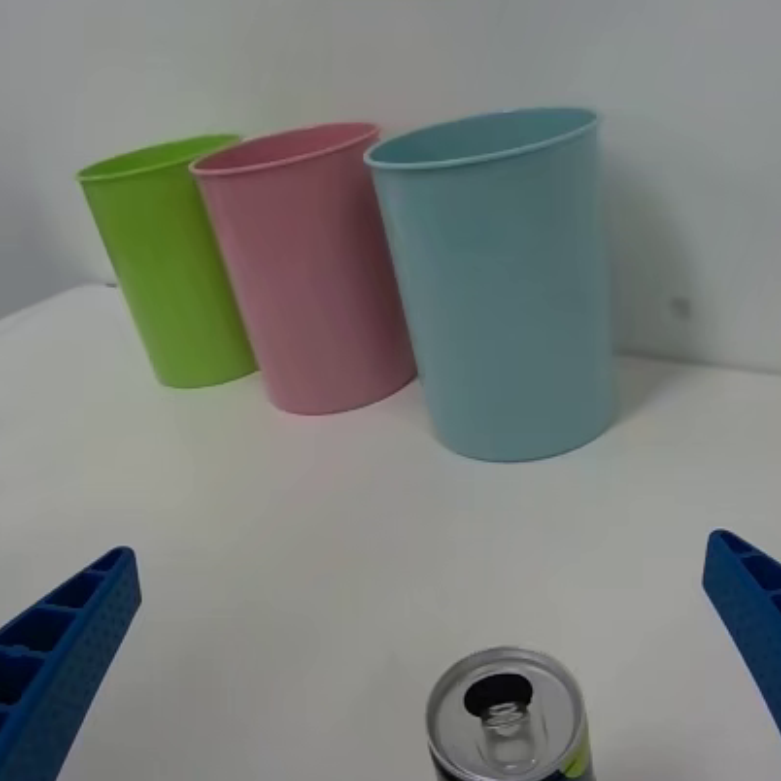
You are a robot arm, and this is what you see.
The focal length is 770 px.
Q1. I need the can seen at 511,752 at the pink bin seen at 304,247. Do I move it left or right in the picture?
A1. Left.

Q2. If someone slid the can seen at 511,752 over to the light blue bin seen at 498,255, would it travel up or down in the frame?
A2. Up.

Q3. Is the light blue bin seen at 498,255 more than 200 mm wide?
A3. Nope.

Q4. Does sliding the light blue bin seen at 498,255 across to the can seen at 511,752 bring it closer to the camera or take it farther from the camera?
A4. Closer.

